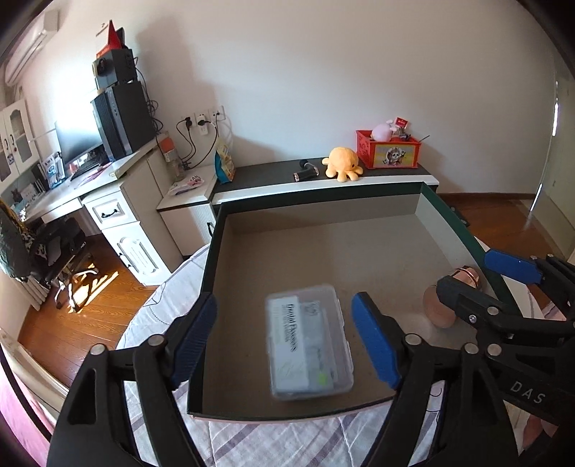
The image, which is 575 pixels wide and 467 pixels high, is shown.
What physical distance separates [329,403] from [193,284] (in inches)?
7.78

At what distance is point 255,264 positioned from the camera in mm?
257

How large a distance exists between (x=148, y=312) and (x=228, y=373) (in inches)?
5.15

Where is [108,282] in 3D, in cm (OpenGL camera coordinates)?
(-125.5, -33.5, -120.9)

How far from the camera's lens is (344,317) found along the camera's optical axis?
19.5 centimetres

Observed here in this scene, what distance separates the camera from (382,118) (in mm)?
1080

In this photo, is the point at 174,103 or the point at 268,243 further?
the point at 174,103

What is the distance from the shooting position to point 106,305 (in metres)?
1.063

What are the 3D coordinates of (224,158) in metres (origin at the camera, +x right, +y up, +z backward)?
(-0.301, 0.402, -1.064)

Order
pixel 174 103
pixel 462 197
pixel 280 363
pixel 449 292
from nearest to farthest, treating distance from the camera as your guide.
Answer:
1. pixel 449 292
2. pixel 280 363
3. pixel 174 103
4. pixel 462 197

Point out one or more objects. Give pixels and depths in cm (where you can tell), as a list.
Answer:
- box (388, 194): 27.1 cm
- blurred clear plastic case (308, 346)

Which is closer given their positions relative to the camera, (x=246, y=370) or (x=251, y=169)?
(x=246, y=370)

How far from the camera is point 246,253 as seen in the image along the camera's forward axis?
271mm

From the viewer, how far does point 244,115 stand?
107.4 cm

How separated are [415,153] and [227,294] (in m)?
1.235

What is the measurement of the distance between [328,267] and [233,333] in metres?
0.125

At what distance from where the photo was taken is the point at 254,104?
1.037m

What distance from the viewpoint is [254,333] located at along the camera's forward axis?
19.0 centimetres
